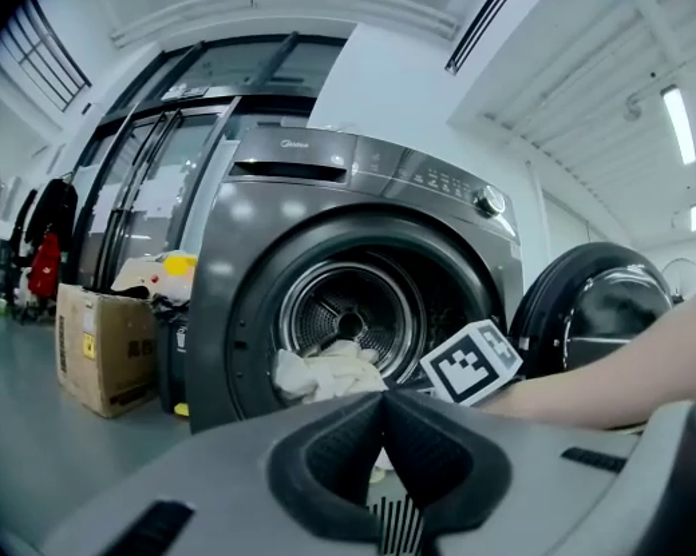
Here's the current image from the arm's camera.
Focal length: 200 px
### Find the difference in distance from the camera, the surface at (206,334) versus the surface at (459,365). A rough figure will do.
Approximately 9 centimeters.

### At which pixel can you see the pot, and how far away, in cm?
No pot in view.

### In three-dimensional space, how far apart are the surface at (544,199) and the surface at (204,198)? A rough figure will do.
Approximately 361 centimeters.

